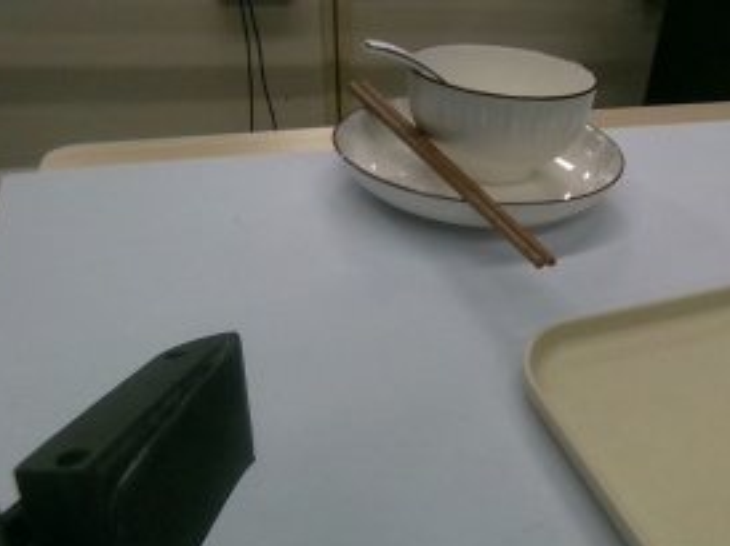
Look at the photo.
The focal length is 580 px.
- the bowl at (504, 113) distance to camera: 30.7 cm
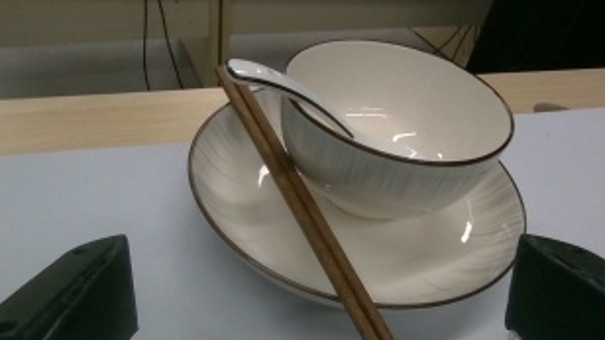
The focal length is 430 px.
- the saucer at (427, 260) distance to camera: 22.1 cm
